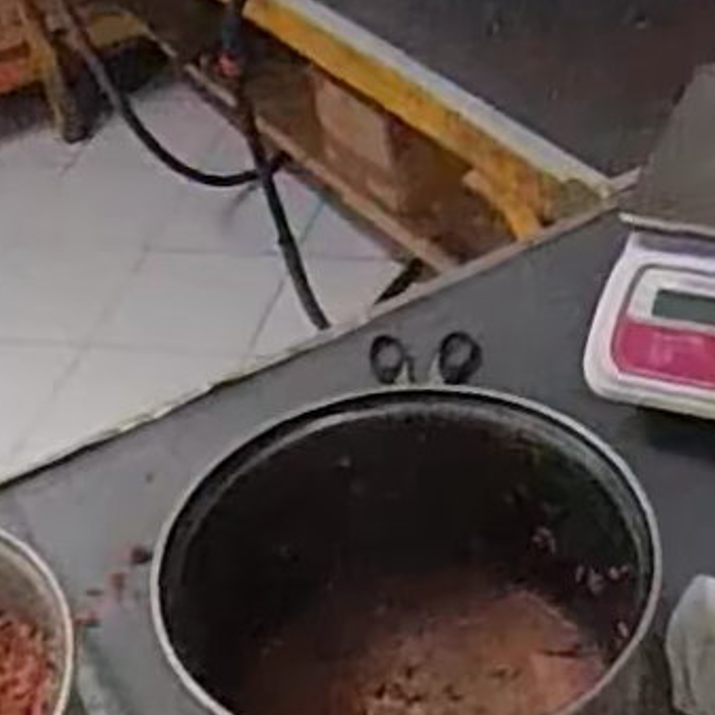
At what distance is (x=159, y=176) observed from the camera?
2.609 meters

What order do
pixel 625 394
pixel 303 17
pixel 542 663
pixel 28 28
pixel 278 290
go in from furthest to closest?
pixel 28 28 > pixel 278 290 > pixel 303 17 > pixel 625 394 > pixel 542 663

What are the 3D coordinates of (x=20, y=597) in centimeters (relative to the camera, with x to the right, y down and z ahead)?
(-16.6, 11.7, 66.6)

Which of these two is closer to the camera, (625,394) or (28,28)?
(625,394)

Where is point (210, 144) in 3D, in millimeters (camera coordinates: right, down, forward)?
(-290, -420, 2593)

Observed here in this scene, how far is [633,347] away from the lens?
0.813m

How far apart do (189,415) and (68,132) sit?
6.447 feet

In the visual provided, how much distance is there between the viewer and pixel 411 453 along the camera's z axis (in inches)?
28.13

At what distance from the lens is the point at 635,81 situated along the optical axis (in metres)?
1.458

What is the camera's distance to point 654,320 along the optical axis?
0.814 meters

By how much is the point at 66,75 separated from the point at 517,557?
2.222 m

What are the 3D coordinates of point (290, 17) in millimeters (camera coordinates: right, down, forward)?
(-71, -362, 1389)

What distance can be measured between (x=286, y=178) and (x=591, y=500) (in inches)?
68.02

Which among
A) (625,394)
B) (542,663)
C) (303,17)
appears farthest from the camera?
(303,17)

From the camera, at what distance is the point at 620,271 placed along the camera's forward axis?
2.721 ft

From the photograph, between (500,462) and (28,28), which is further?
(28,28)

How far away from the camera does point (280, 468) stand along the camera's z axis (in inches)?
28.58

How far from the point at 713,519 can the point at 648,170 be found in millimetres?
297

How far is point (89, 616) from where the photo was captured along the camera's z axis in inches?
30.58

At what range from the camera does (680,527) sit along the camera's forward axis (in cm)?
82.6

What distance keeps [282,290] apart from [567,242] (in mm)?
1373

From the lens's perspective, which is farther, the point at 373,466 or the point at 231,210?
the point at 231,210

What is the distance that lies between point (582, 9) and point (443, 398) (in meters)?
0.852
